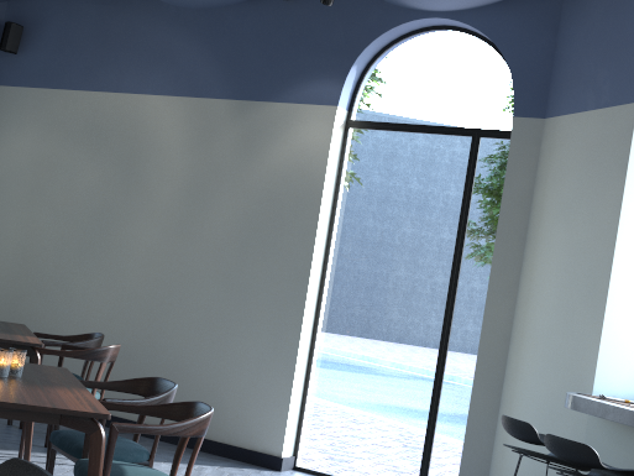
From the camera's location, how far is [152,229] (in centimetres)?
860

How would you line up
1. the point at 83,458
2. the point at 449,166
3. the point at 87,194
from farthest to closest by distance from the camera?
the point at 87,194 > the point at 449,166 > the point at 83,458

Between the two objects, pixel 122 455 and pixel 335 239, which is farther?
pixel 335 239

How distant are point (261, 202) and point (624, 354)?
9.61 ft

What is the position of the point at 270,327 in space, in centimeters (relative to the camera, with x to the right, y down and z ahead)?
(-35, 66, 807)

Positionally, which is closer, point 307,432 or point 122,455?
point 122,455

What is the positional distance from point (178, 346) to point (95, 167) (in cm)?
168

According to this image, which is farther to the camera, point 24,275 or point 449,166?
point 24,275

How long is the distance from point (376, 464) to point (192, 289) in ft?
6.28

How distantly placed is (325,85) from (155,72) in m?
1.52

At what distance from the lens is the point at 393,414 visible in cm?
783

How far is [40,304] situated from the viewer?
9.00 meters

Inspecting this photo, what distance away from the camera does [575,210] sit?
689 cm

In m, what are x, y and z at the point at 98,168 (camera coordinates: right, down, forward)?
(-1.79, -0.57, 8.88)

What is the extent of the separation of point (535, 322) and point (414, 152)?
5.25ft

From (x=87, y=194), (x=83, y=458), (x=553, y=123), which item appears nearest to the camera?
(x=83, y=458)

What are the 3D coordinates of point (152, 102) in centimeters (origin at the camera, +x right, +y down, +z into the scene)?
(-132, -109, 873)

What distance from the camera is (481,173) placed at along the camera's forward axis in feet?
25.4

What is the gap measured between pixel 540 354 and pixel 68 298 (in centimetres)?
392

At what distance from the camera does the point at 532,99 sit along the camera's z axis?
745 centimetres

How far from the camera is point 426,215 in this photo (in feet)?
25.9

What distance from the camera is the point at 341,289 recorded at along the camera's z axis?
8098mm

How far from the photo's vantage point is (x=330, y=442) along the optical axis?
8.00m
